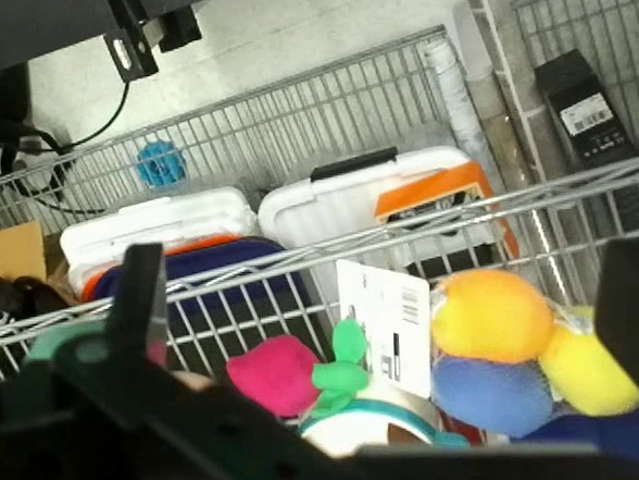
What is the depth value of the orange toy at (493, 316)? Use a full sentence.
Measured from the camera, the orange toy at (493, 316) is 57.1 centimetres away.

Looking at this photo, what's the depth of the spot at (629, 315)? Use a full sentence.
The spot at (629, 315) has a depth from the camera of 15.6 centimetres.

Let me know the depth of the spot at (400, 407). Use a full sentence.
Measured from the camera, the spot at (400, 407) is 63.0 centimetres away.

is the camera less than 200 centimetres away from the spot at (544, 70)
yes

